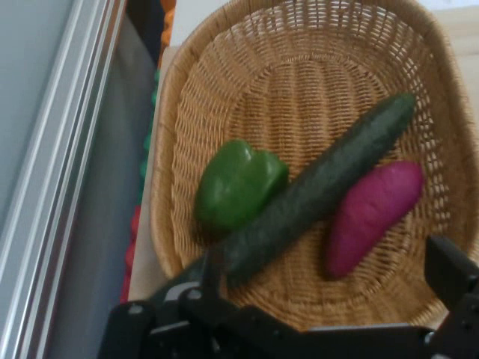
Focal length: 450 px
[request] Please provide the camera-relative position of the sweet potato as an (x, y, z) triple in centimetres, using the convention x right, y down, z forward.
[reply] (11.3, 1.1, 34.9)
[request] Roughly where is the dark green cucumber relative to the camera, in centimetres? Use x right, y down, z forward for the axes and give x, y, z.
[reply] (5.9, 1.2, 35.5)
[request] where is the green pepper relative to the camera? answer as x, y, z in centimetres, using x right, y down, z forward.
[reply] (0.2, -0.1, 36.6)
